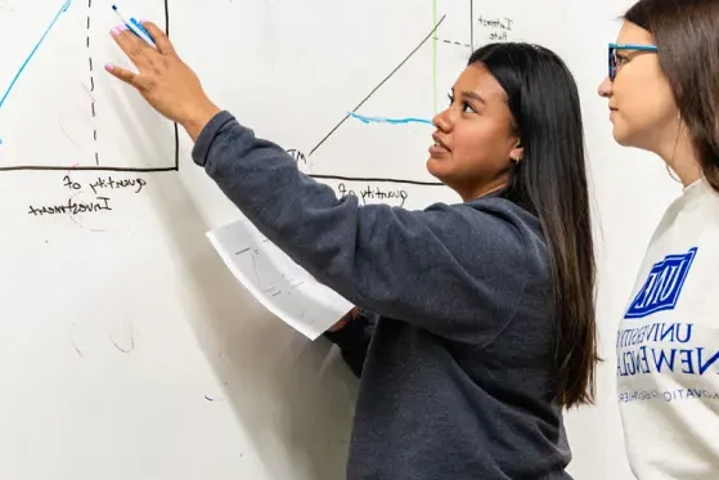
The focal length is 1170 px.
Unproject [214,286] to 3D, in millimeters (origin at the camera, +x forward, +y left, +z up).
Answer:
(1596, 196, -63)

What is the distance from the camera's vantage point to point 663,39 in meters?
1.28

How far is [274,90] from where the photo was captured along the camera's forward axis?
5.50ft

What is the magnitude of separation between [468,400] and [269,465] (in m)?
0.35

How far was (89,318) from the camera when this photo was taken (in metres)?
1.47

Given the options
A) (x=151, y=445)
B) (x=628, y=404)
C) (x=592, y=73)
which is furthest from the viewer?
(x=592, y=73)

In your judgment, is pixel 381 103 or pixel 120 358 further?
pixel 381 103

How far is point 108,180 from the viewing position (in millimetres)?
1495

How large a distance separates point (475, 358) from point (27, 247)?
56 cm

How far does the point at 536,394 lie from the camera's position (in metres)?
1.50

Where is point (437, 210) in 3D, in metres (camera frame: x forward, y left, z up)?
(1.45, -0.10, 0.04)

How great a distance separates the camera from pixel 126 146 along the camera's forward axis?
1.52 meters

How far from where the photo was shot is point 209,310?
1.59 metres

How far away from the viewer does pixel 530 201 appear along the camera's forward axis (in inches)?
60.7

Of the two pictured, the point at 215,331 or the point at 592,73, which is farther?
the point at 592,73

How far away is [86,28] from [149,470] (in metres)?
0.56

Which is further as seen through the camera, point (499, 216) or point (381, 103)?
point (381, 103)

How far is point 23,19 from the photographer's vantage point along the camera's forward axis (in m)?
1.43

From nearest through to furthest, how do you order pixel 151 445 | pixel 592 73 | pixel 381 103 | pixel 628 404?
pixel 628 404 → pixel 151 445 → pixel 381 103 → pixel 592 73

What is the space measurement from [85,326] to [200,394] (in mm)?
192

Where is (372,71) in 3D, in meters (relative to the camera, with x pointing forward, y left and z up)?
(1.80, -0.02, 0.26)

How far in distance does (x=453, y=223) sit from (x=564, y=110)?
0.27 meters

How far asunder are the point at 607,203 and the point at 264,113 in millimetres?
827
